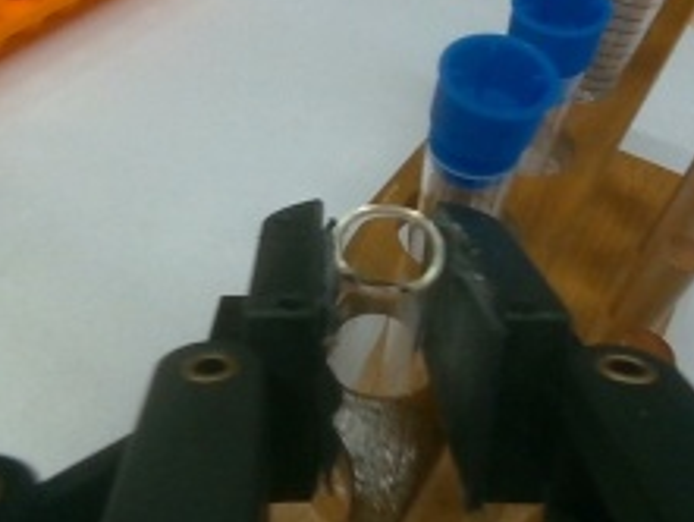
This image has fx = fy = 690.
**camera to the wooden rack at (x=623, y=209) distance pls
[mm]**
234 millimetres

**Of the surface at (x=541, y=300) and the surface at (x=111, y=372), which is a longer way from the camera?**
The surface at (x=111, y=372)

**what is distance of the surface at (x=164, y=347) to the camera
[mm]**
207 millimetres

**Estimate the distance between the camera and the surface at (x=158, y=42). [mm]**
310 millimetres

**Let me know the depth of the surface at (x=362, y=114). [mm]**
284 millimetres

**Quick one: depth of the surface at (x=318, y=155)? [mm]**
267 millimetres

